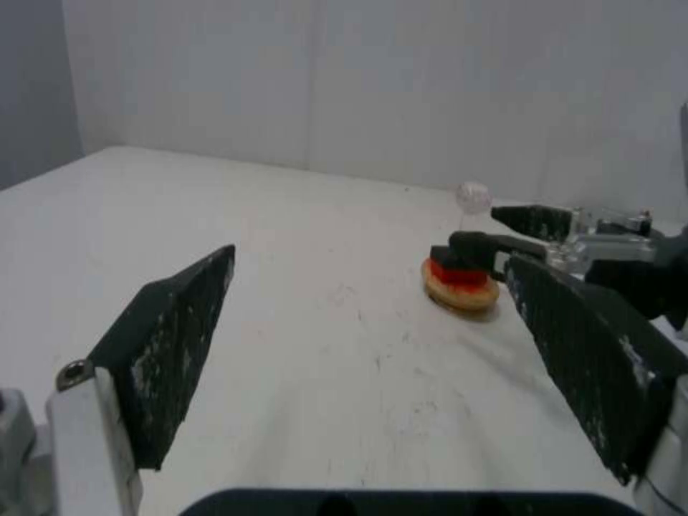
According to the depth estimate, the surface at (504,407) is 250 mm from the camera.
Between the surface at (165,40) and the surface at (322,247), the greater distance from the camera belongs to the surface at (165,40).
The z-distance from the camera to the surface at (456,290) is 328 mm.
